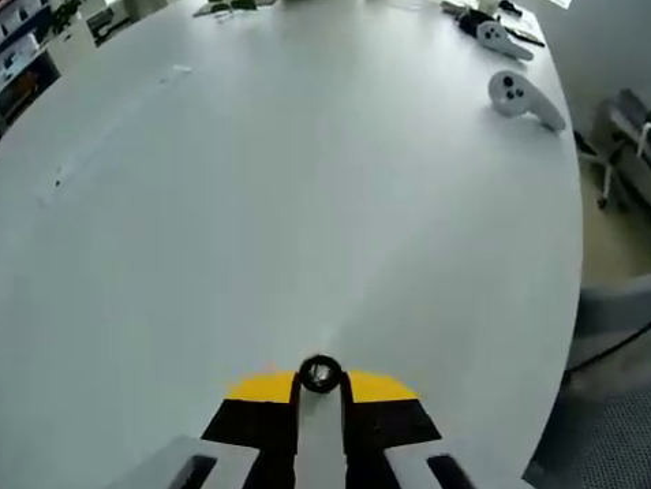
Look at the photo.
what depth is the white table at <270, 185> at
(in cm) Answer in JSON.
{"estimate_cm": 24.5}
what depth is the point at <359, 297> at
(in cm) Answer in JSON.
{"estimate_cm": 20.2}
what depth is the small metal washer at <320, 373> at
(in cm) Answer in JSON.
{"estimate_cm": 12.7}
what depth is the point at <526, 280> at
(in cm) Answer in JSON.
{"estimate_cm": 20.6}
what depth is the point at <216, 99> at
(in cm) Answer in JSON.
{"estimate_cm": 30.9}
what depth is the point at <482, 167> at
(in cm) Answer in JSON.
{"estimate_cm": 26.2}
